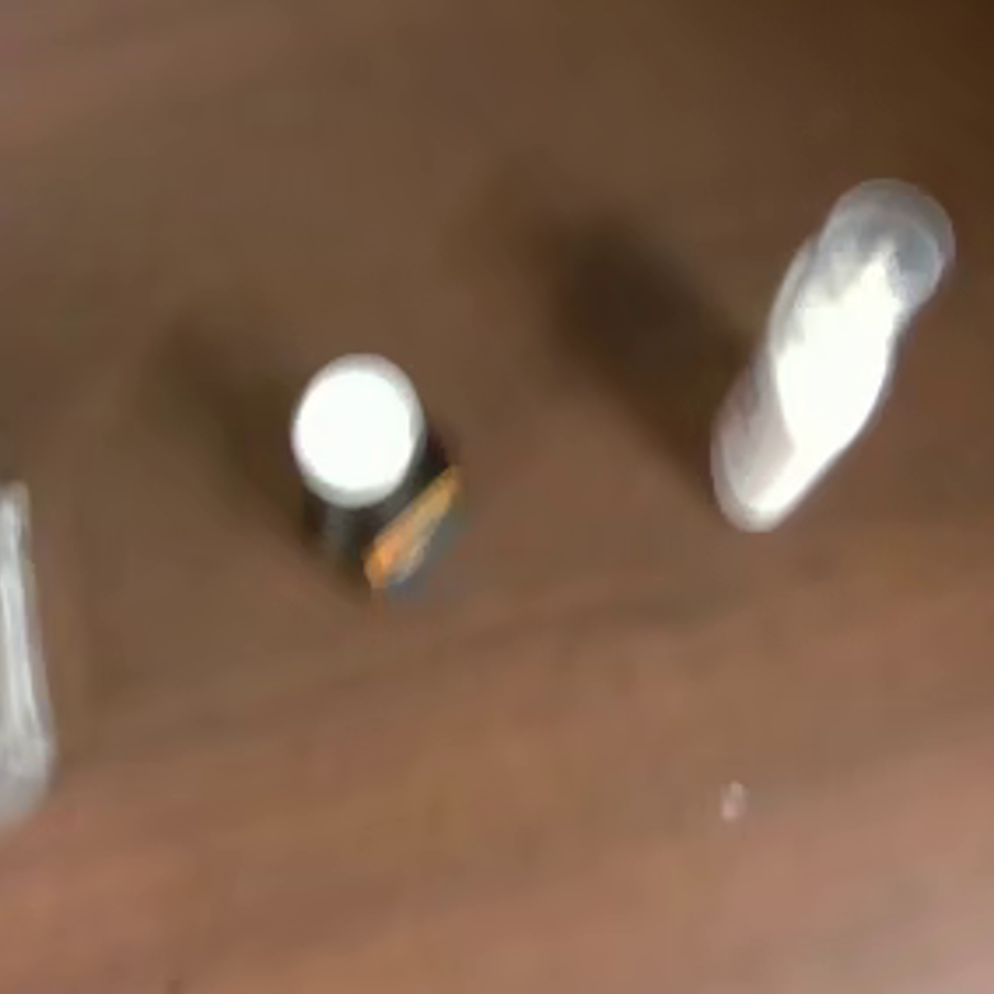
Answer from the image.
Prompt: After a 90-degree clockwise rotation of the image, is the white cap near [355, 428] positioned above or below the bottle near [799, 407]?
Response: above

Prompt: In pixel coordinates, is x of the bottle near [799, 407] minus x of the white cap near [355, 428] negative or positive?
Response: positive

